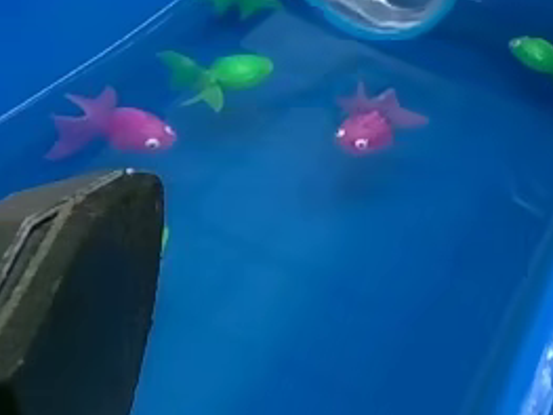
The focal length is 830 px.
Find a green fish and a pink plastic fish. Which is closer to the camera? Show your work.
Green fish: at (539, 53), depth: about 33.1 cm
Pink plastic fish: at (127, 127), depth: about 27.6 cm
Depths: 27.6 < 33.1
Closer: pink plastic fish
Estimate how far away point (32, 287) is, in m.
0.064
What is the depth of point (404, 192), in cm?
27.8
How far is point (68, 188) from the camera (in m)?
0.079
